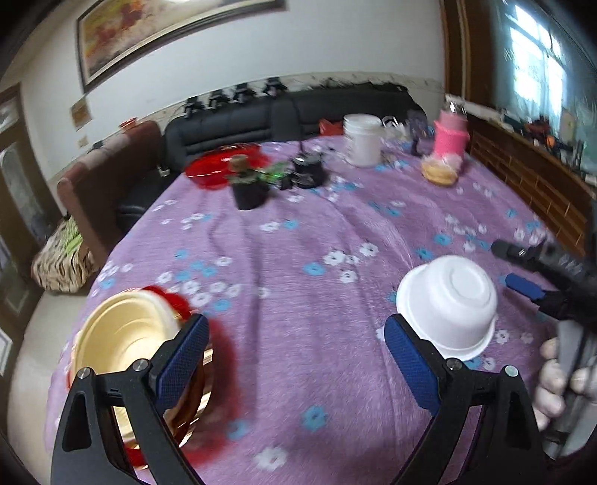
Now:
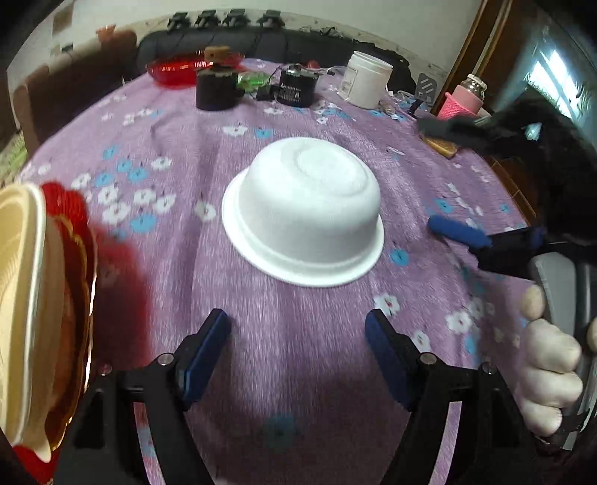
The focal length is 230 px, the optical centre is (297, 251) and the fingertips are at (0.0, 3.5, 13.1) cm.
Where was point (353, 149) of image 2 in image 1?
[360, 218]
